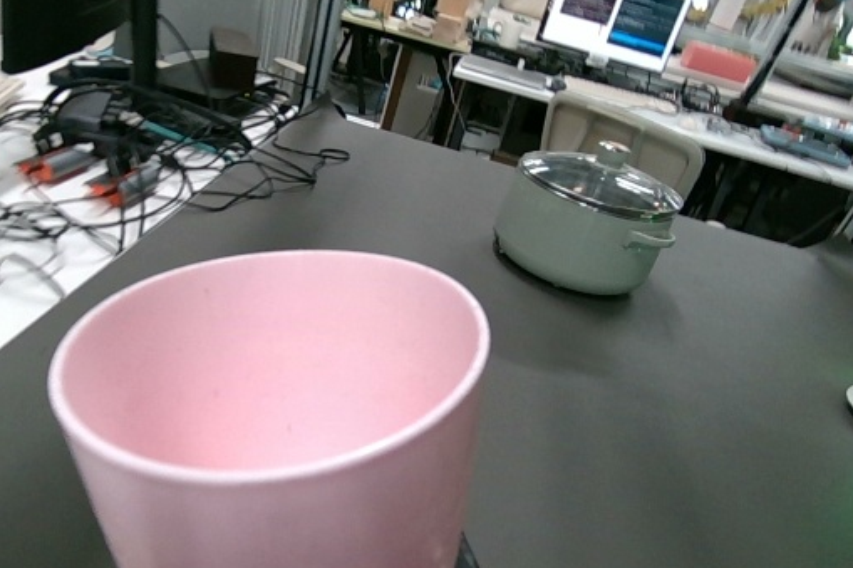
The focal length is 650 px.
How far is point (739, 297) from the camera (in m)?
1.08
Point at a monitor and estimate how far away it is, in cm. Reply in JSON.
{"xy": [615, 15], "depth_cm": 253.2}
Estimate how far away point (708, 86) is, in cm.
284.9
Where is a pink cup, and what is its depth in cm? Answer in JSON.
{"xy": [265, 411], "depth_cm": 14.7}
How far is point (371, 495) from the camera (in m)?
0.08
